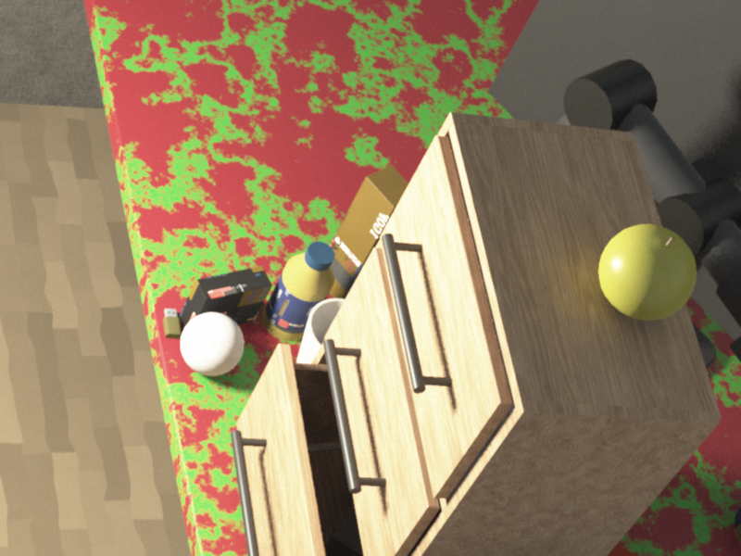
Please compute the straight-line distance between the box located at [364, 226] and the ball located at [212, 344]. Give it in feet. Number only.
0.7
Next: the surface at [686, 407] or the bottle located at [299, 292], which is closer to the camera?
surface at [686, 407]
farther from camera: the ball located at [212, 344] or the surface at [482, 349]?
ball located at [212, 344]
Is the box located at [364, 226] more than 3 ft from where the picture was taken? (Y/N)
Y.
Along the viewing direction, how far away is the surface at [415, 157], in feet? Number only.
8.1
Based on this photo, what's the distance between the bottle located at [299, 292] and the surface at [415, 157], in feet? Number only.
1.2
